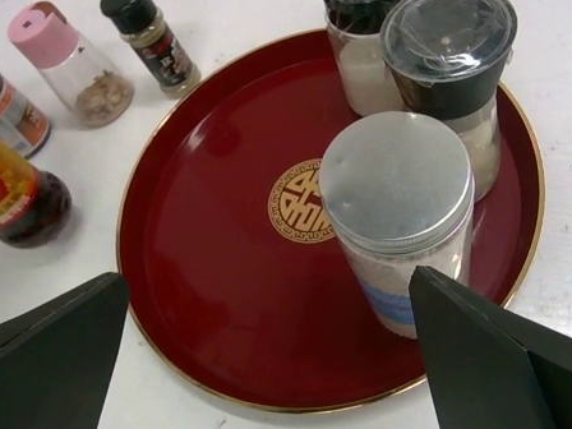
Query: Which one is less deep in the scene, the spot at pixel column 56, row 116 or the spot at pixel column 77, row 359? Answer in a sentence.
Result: That would be the spot at pixel column 77, row 359.
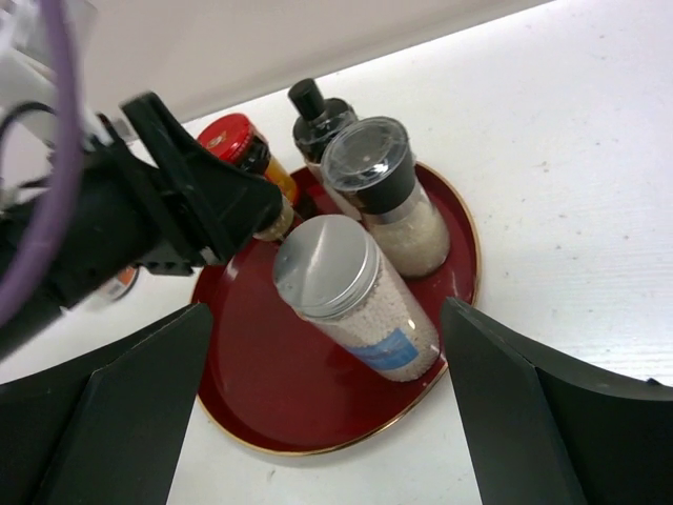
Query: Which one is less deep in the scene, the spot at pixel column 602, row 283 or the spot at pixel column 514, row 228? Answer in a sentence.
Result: That would be the spot at pixel column 602, row 283.
